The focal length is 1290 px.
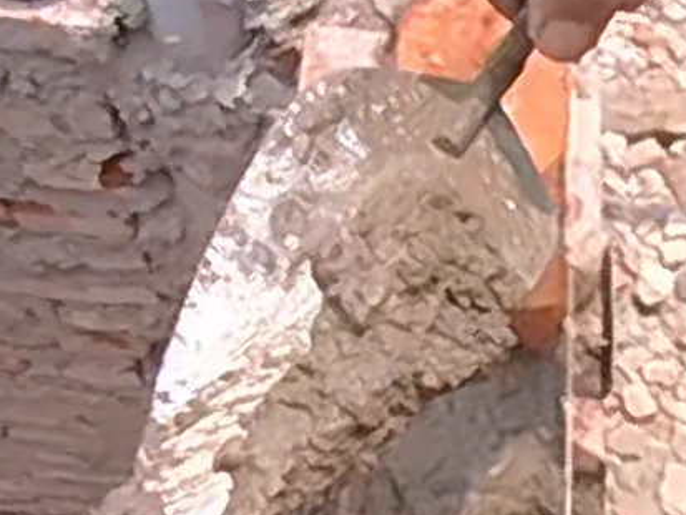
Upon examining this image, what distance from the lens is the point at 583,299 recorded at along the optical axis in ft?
2.311

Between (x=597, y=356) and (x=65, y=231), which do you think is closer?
(x=597, y=356)

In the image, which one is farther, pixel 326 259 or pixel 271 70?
pixel 271 70

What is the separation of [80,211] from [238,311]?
2.159 ft

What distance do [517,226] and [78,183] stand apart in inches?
24.07

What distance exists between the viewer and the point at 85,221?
1.031 m

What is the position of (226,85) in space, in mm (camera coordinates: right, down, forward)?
(-77, -114, 851)

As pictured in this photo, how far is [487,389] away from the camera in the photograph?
561mm

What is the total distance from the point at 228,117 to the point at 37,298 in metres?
0.403

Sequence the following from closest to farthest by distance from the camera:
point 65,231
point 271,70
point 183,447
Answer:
point 183,447
point 271,70
point 65,231

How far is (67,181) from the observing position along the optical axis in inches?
38.00

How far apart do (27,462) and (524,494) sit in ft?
4.031

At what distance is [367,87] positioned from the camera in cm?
42.3

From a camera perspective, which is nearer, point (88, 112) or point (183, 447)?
point (183, 447)

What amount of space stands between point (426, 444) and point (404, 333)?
0.188 meters

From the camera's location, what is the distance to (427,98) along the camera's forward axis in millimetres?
424

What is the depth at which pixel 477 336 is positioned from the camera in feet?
1.256

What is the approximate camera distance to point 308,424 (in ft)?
1.207

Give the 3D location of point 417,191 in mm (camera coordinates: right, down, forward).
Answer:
(24, -21, 405)

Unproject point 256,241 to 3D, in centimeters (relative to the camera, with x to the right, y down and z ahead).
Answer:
(-2.6, -0.5, 39.5)

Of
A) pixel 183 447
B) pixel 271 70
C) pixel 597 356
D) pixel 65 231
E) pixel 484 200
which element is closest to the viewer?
pixel 183 447

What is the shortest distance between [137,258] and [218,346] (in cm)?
71.7

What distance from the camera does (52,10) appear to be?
800 mm
